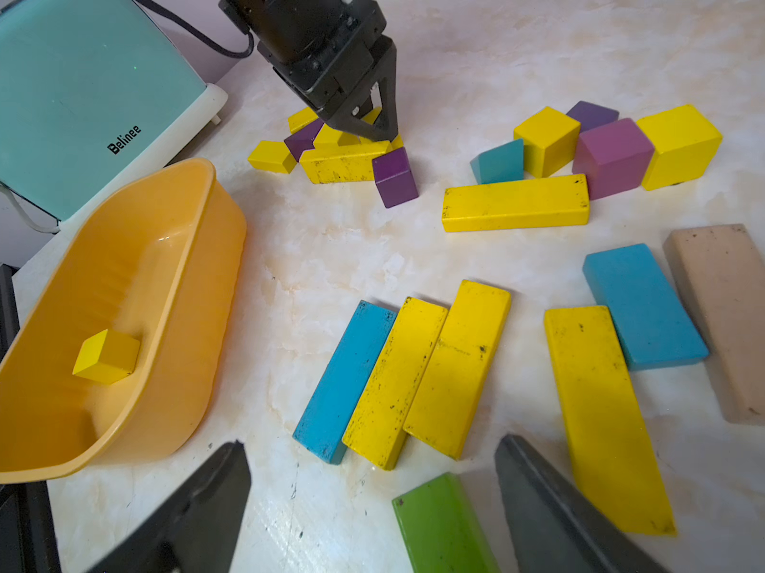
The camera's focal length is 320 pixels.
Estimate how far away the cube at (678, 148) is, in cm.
18.0
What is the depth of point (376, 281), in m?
0.24
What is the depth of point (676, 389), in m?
0.15
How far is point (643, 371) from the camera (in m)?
0.16
